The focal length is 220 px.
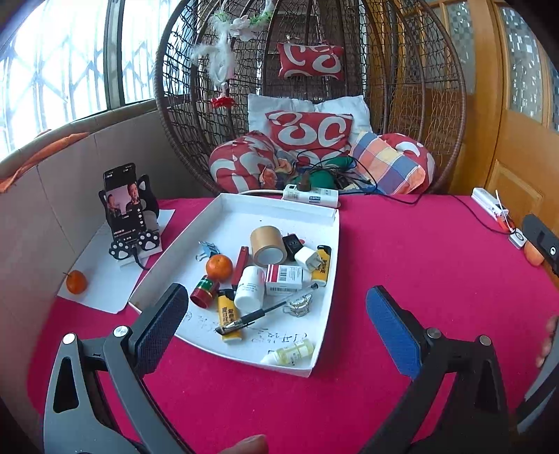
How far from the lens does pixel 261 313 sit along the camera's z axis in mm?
251

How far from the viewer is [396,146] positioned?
22.78 inches

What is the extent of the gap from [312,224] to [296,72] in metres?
0.806

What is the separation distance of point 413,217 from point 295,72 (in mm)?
821

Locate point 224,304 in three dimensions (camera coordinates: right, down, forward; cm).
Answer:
(-6.9, 10.1, 26.6)

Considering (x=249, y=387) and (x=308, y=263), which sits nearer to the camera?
(x=249, y=387)

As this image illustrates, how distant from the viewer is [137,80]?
733mm

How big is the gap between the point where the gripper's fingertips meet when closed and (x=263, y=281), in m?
0.158

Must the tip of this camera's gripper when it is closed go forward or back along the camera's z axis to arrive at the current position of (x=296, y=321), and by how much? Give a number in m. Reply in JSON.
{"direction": "forward", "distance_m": 0.129}

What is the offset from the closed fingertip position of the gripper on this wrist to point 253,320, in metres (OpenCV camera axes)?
(-0.028, 0.078, 0.115)

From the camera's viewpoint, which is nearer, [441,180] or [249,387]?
[249,387]

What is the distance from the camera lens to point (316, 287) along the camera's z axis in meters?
0.283

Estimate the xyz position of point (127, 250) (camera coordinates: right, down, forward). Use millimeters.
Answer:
(-272, 42, 323)

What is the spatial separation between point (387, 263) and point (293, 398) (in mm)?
264

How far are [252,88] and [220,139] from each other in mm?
350

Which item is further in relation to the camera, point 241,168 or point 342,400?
point 241,168

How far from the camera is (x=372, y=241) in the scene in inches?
15.08

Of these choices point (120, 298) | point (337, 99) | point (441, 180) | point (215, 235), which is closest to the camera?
point (120, 298)

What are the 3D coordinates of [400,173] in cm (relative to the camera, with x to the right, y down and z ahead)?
(35.7, -15.8, 53.0)

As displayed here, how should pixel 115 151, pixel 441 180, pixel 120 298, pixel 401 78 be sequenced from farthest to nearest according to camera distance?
pixel 401 78 → pixel 441 180 → pixel 115 151 → pixel 120 298

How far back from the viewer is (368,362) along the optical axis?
206 millimetres

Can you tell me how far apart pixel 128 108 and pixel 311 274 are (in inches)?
28.43

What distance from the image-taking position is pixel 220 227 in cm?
42.3

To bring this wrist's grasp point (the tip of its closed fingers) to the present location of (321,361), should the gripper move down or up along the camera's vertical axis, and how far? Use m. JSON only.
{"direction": "down", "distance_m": 0.123}

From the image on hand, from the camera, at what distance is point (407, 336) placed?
0.065 meters

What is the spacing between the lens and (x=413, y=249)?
13.95 inches

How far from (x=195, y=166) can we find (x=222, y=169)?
0.231 ft
